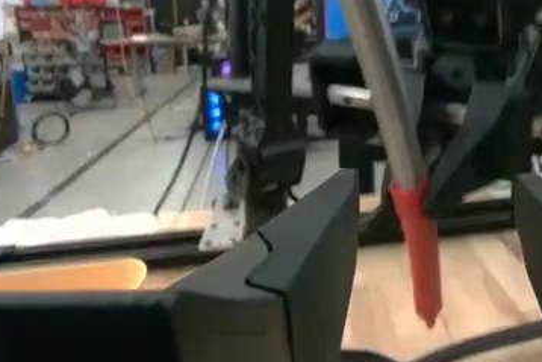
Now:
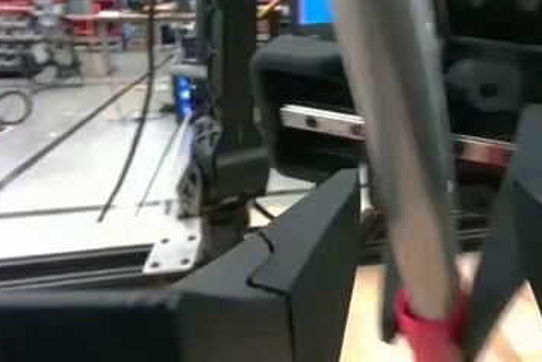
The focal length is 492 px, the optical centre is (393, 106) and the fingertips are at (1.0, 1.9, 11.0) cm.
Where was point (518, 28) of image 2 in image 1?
[477, 35]
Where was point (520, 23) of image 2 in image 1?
[478, 32]
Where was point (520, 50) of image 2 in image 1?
[476, 49]
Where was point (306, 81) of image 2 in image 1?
[345, 70]
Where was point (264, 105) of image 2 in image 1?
[313, 89]
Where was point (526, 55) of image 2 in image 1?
[479, 52]
